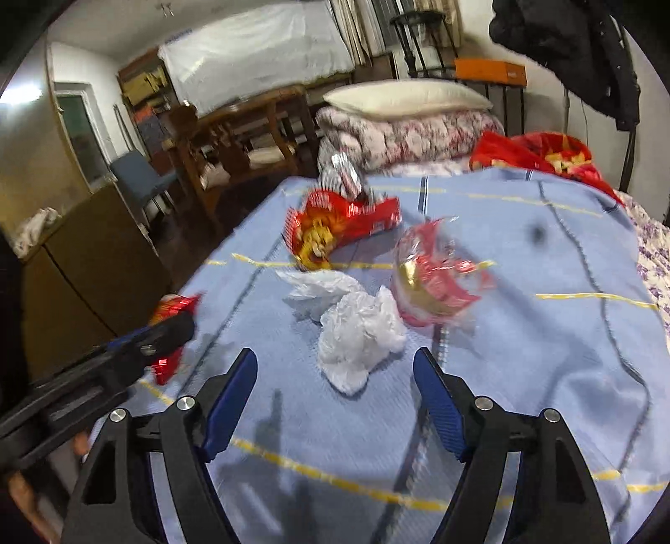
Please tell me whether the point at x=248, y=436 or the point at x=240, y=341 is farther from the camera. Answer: point at x=240, y=341
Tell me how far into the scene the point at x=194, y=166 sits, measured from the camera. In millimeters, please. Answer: 869
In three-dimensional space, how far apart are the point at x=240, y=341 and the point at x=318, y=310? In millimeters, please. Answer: 69
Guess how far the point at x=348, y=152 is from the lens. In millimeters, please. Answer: 800
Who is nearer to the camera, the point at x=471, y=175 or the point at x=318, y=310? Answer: point at x=318, y=310
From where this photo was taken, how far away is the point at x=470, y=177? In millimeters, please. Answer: 295
